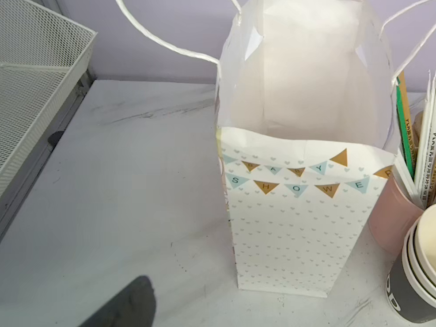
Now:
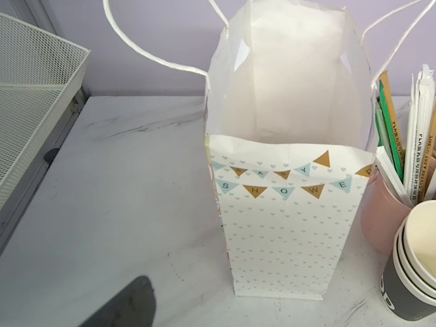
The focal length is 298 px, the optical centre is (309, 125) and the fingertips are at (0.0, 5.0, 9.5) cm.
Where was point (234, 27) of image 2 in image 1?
[246, 13]
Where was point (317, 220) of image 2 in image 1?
[328, 219]
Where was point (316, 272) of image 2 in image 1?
[323, 270]
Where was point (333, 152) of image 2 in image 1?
[351, 151]
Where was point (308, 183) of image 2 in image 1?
[322, 181]
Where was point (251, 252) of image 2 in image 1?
[257, 248]
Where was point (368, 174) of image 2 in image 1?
[387, 175]
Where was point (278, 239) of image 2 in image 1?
[287, 236]
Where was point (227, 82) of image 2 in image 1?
[237, 71]
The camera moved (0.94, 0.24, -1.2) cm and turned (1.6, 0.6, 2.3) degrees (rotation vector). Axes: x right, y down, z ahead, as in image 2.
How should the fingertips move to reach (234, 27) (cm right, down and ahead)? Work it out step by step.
Match in image 1: (246, 13)
Lens distortion: small
Corrected for the turn = (246, 13) rotated by (-1.6, -0.6, -2.3) degrees = (239, 25)
Disparity in x = 239 - 234 = 5 px, too small to triangulate
Depth by eye ≈ 29.5 cm
Right of the camera ≈ -7.4 cm
Down from the camera ≈ -9.1 cm
From the fingertips = (right, down, depth) - fingertips = (-7.4, -9.1, 29.5) - (0.0, 5.0, 9.5) = (-7.4, -14.1, 20.0) cm
Between the fingers? no
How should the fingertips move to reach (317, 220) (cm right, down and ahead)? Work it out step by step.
Match in image 1: (328, 219)
Lens distortion: small
Corrected for the turn = (328, 219) rotated by (-1.6, -0.6, -2.3) degrees = (329, 227)
Disparity in x = 329 - 317 = 12 px
Pixels from centre = 329 - 309 = 20 px
Depth = (focal length * move right - pixels from centre * move ahead) / disparity = (298 * 0.94 - 20 * (-1.2)) / 12 = (280.12 - (-24)) / 12 = 304.12 / 12 = 25.3 cm
Right of the camera ≈ 0.7 cm
Down from the camera ≈ 7.5 cm
From the fingertips = (right, down, depth) - fingertips = (0.7, 7.5, 25.3) - (0.0, 5.0, 9.5) = (0.7, 2.5, 15.8) cm
Between the fingers? no
